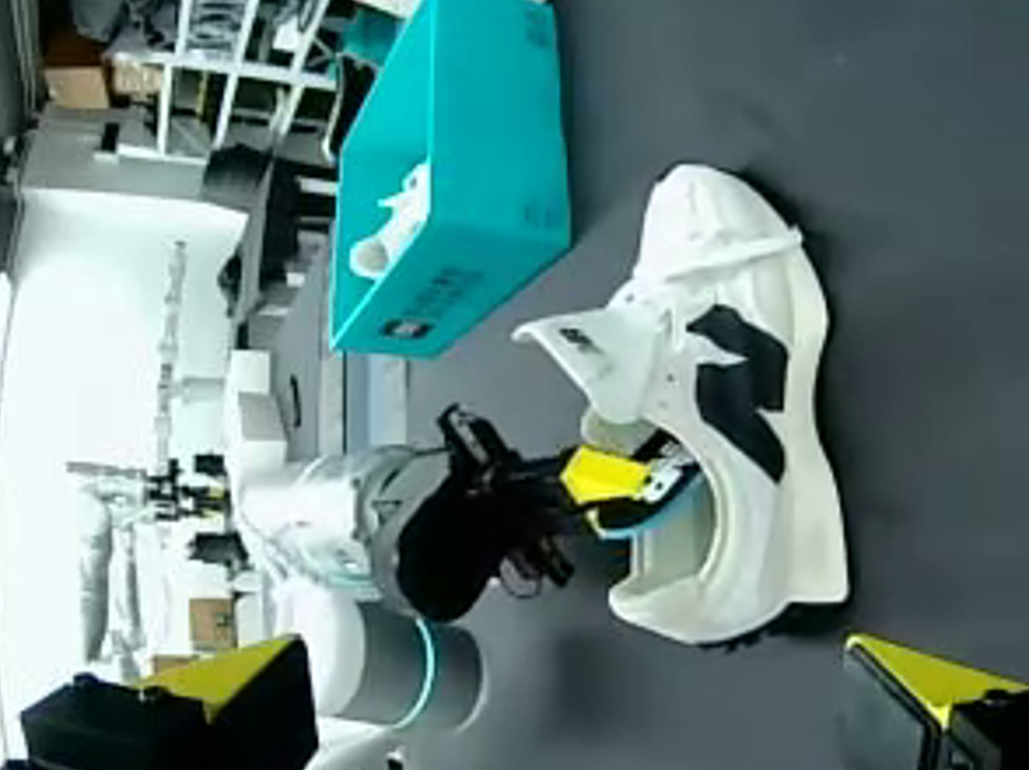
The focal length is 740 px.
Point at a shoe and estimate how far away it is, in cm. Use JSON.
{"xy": [708, 344], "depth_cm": 38.5}
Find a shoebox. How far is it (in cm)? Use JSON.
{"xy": [467, 99], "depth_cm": 63.5}
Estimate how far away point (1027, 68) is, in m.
0.288
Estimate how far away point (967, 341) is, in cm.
32.1
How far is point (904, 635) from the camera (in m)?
0.335
